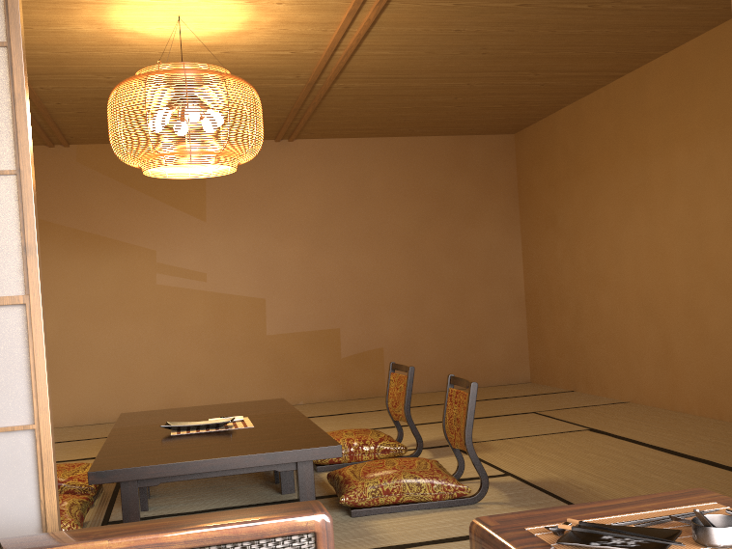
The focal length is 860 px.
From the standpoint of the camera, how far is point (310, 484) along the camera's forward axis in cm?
356

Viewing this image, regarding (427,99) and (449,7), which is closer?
(449,7)

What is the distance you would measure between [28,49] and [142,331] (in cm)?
332

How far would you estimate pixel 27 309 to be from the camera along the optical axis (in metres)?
1.99

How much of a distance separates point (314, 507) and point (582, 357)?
601cm

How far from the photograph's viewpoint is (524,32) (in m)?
5.25

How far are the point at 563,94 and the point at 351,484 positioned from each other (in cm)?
436

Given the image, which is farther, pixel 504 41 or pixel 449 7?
pixel 504 41

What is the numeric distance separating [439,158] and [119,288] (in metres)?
3.28

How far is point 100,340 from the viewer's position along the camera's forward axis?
7.69 meters

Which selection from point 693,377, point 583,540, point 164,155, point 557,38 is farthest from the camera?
point 693,377

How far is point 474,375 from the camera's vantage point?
8.43 meters

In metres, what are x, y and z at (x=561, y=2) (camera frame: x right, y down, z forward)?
(1.07, -1.49, 4.75)

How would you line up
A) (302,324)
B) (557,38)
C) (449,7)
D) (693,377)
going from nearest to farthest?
1. (449,7)
2. (557,38)
3. (693,377)
4. (302,324)

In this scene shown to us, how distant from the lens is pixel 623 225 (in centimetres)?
662

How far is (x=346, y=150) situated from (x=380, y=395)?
2.38 metres

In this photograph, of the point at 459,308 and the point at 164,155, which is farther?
the point at 459,308

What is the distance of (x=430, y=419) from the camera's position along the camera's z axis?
256 inches

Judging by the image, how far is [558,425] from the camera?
5787 mm

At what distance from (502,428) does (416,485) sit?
2.19 meters

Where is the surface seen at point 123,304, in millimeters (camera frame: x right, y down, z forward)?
(-2186, 272, 7748)

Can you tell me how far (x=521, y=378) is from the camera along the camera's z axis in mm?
8529

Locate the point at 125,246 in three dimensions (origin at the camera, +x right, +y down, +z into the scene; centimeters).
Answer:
(-217, -25, 778)
